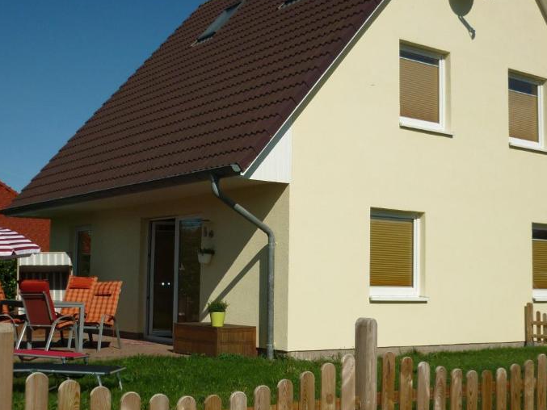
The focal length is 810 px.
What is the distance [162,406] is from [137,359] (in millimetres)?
6853

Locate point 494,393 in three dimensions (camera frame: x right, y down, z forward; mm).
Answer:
(1790, 1530, 6628)

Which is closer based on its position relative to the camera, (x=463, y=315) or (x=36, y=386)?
(x=36, y=386)

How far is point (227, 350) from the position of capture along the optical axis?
37.7 feet

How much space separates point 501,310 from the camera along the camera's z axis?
1420cm

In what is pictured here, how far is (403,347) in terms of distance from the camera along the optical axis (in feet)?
41.9

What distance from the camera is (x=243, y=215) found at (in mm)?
11443

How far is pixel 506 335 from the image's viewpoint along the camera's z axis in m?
14.3

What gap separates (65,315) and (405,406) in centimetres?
910

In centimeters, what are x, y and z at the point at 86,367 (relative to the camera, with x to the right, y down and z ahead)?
(-177, 154, 772)

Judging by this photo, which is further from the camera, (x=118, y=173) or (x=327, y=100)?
(x=118, y=173)

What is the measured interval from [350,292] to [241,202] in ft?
7.03

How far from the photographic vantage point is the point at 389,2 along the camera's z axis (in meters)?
12.9

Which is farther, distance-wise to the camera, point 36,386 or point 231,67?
point 231,67

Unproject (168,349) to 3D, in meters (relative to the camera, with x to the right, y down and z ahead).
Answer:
(-1.68, 2.31, 13.04)

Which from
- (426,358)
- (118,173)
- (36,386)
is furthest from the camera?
(118,173)

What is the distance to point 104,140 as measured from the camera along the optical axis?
649 inches

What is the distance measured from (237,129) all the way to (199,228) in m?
2.44

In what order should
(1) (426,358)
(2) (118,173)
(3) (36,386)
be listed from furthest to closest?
(2) (118,173) → (1) (426,358) → (3) (36,386)

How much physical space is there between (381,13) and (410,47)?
97 centimetres

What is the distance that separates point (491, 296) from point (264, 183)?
4867 mm

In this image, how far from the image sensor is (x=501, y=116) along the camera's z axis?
14.5 metres

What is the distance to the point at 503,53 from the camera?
580 inches
